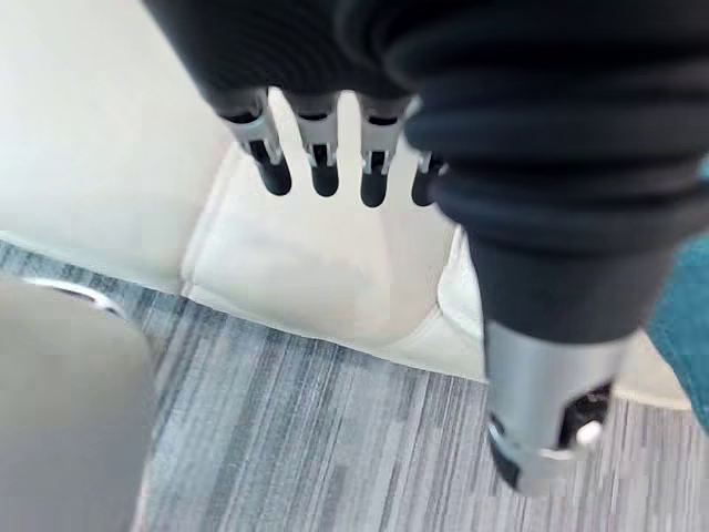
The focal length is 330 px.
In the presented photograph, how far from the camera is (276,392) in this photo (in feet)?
1.799

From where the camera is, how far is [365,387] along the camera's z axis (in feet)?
2.051

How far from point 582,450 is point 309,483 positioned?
0.590 meters

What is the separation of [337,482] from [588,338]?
2.075 feet

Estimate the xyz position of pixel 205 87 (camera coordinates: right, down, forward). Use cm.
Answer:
(-3.4, -4.1, 7.2)

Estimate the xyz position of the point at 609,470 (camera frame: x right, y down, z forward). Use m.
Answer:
(0.674, 0.527, 0.907)

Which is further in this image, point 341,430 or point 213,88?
point 341,430

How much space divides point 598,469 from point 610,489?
7.6cm

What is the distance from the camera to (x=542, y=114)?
4.1 cm

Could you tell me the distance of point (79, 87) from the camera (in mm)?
192

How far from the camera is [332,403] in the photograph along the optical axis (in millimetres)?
592

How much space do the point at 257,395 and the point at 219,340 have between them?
4.15 inches

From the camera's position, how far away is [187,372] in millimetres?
496

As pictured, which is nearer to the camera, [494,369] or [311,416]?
[494,369]

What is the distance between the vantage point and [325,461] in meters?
0.571

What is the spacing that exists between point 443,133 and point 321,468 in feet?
2.054

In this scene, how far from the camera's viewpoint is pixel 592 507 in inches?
33.91

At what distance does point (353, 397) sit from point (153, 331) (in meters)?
0.344

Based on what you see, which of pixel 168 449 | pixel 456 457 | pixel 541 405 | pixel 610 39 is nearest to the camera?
pixel 610 39

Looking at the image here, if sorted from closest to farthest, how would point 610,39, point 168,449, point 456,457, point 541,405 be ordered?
point 610,39
point 541,405
point 168,449
point 456,457

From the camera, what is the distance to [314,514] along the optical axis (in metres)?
0.550

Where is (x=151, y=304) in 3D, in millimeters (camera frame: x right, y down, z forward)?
(-308, 40, 488)
